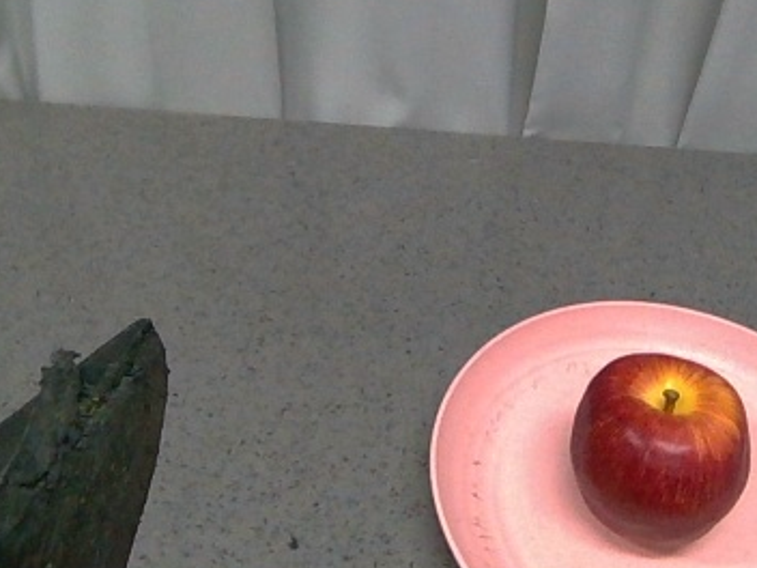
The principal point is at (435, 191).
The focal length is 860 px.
### how far is the apple from the camera along each axis (x right, y down, z forward)? give three numbers in mm.
[93, 100, 357]

